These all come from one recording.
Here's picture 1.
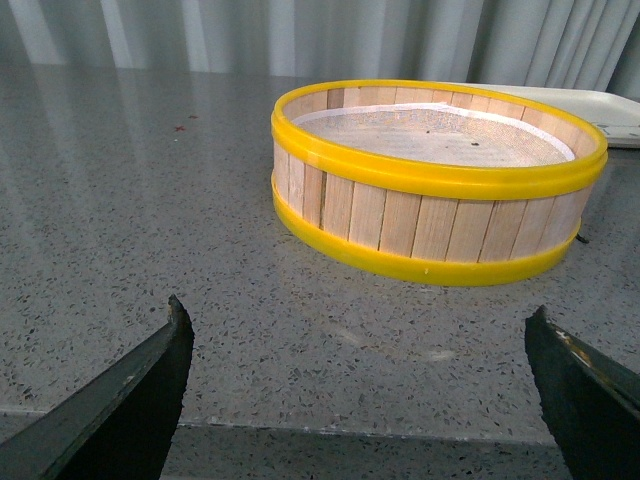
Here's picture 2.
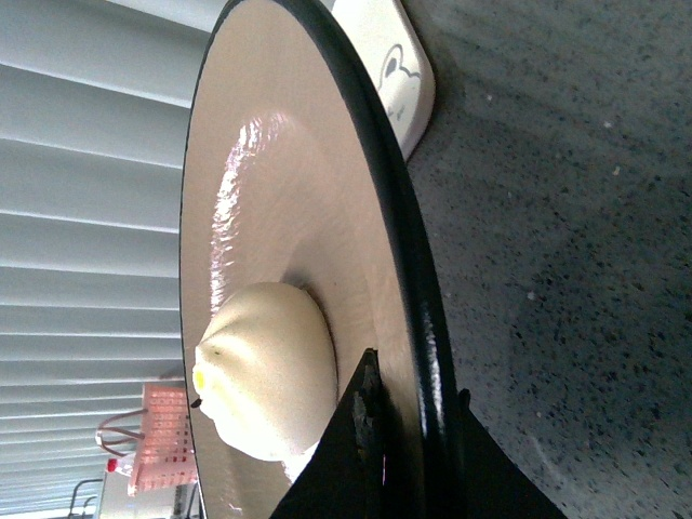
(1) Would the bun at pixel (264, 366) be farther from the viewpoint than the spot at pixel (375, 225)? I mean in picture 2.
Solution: Yep.
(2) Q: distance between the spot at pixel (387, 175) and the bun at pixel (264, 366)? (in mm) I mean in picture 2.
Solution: It comes to 87 mm.
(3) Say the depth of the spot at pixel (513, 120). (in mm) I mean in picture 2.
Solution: Around 199 mm.
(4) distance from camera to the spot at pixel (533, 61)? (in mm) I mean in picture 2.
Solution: Somewhere near 191 mm.
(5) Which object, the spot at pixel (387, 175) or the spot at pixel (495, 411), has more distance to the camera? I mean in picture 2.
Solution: The spot at pixel (495, 411) sits farther back.
